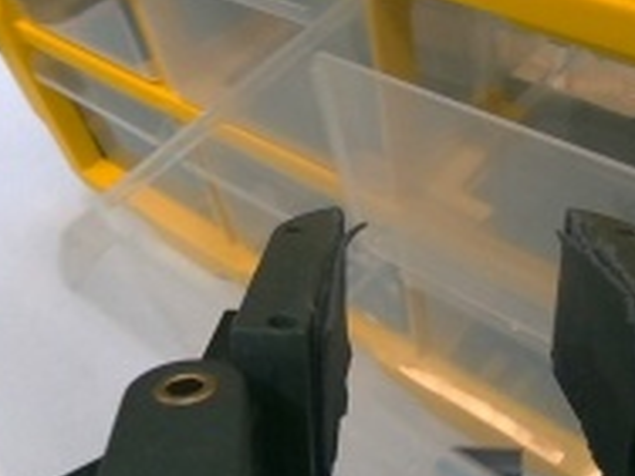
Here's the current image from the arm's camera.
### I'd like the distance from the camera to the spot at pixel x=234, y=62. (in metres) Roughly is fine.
0.25 m

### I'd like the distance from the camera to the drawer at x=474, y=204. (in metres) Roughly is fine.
0.17 m

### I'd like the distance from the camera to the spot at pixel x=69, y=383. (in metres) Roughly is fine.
0.37 m

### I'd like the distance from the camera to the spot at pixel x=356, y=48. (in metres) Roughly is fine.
0.19 m

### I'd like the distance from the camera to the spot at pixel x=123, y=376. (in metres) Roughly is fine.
0.37 m

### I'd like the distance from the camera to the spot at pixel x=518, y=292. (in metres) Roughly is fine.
0.19 m

